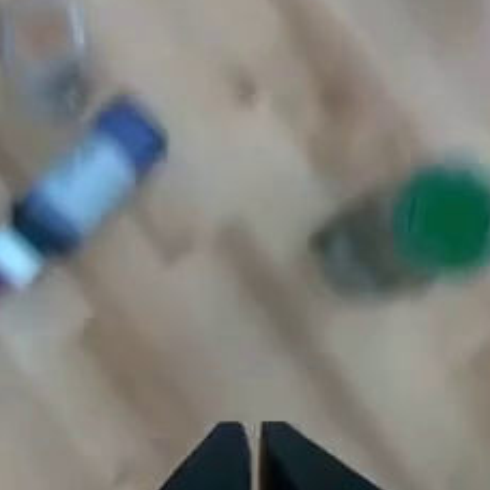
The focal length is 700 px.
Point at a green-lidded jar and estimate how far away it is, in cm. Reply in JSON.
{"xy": [415, 233], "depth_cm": 25.3}
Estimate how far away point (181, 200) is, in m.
0.35
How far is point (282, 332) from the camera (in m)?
0.36
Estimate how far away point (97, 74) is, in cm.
34.5
